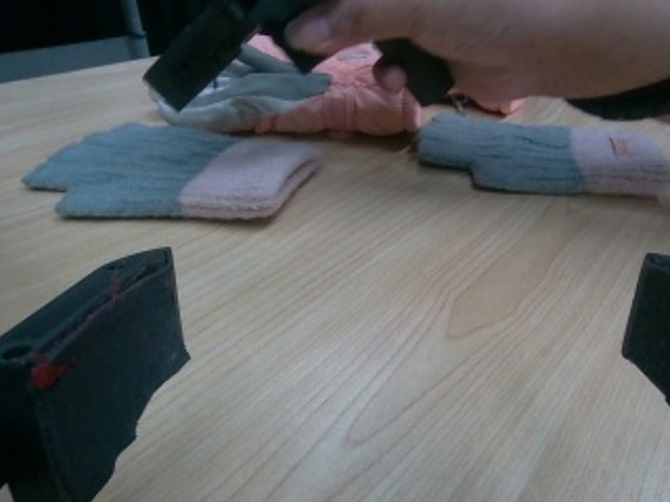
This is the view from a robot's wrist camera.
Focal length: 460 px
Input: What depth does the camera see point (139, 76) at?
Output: roughly 45.5 cm
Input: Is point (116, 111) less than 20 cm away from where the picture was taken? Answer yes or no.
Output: no
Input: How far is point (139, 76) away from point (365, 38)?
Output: roughly 32.4 cm
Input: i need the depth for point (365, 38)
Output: roughly 21.5 cm
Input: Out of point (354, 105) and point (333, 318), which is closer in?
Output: point (333, 318)
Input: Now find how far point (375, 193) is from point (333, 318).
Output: roughly 10.7 cm
